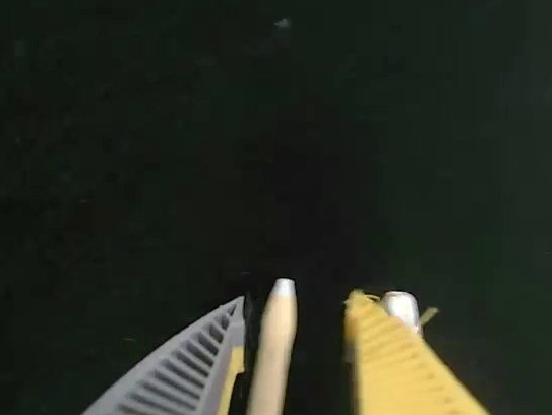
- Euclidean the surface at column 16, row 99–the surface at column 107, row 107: 2.5 centimetres
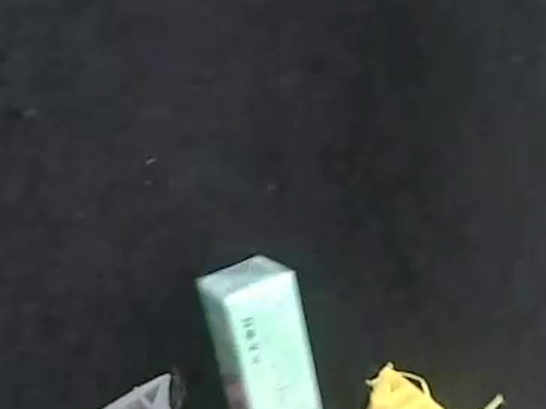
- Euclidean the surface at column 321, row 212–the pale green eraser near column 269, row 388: 4.7 centimetres
